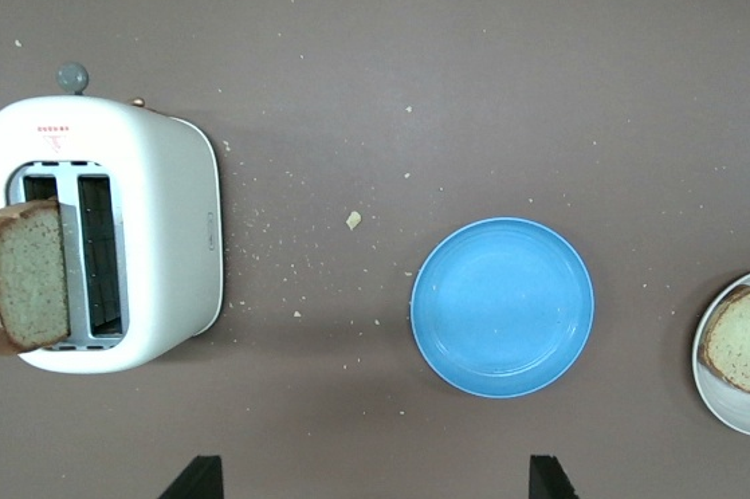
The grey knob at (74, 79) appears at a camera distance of 40.5 cm.
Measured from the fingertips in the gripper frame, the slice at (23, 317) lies 26.4 cm left, 1.1 cm up and 20.2 cm forward.
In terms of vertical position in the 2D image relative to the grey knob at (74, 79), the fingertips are further down.
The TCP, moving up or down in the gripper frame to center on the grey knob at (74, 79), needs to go 19.0 cm up.
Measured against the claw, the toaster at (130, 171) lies left.
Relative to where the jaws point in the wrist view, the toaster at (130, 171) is 11.8 cm up.
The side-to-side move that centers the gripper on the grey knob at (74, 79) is 25.4 cm left.
